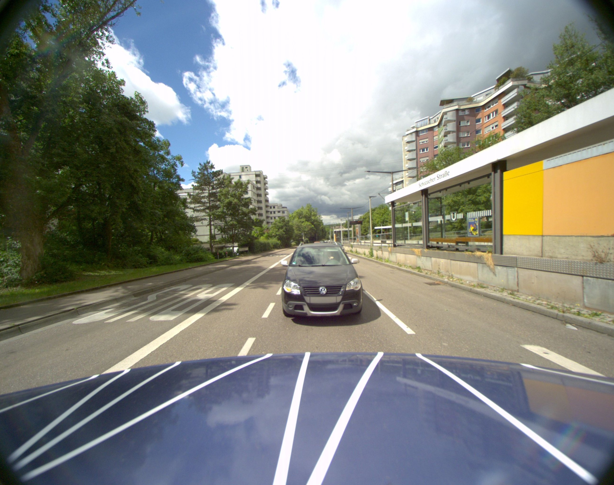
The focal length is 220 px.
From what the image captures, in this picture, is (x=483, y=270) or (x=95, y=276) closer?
(x=483, y=270)

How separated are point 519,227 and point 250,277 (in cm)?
985

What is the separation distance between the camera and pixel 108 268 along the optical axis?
1335 centimetres

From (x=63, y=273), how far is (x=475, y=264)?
15.1 m

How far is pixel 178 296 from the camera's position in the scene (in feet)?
23.8

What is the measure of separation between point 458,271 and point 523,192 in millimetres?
3070

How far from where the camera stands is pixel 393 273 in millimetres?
10325

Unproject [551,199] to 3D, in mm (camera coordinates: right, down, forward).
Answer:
(4846, -901, 4290)

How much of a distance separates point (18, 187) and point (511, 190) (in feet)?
50.9

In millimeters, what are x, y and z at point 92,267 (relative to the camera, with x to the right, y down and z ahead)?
(-12654, 1348, 12630)

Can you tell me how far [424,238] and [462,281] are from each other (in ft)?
9.15

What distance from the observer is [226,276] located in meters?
11.3

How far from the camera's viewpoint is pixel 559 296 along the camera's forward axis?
4209mm

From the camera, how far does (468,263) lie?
6617 mm

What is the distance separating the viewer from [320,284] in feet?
13.3

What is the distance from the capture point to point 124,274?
38.3 feet

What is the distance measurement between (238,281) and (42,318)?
5588mm

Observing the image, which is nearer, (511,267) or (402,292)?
(511,267)

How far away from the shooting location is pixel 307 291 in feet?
12.7

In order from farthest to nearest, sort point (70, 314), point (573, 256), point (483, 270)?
point (483, 270)
point (70, 314)
point (573, 256)

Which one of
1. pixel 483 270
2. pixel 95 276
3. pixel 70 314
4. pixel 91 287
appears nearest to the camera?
pixel 70 314

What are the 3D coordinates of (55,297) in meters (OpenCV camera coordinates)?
(-7.56, 1.58, 6.46)

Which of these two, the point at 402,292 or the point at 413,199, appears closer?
the point at 402,292
